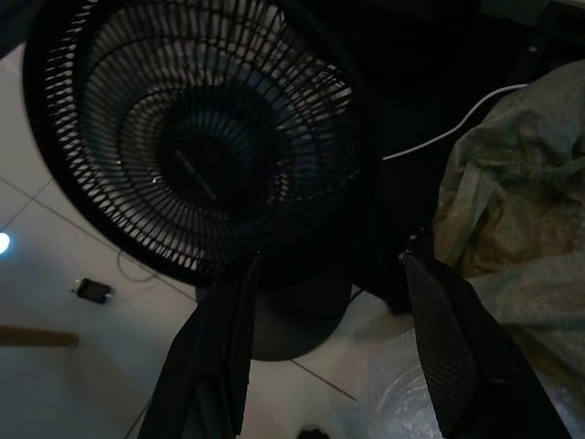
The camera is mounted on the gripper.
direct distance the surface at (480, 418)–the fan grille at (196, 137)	292 mm
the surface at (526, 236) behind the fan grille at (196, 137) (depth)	144 mm
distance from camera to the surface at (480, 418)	71 mm
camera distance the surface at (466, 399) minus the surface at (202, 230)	-319 mm
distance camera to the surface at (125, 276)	778 mm
